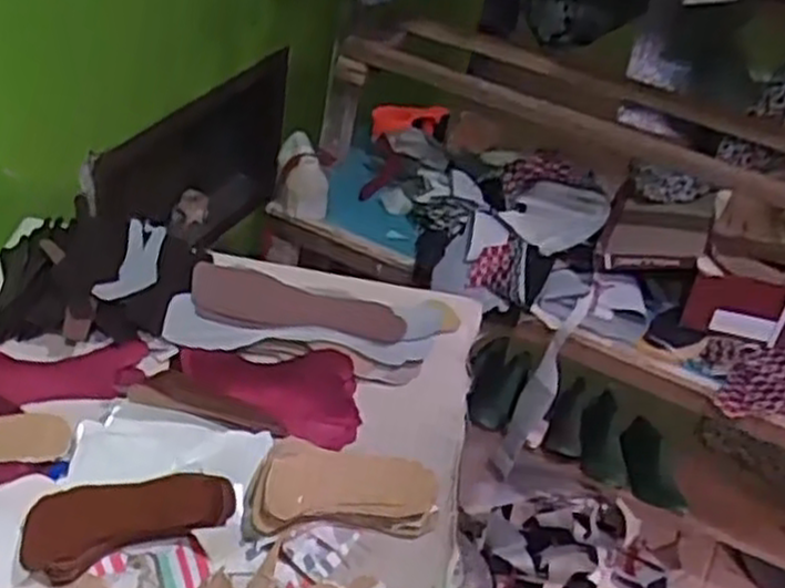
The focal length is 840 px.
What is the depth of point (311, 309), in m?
1.006
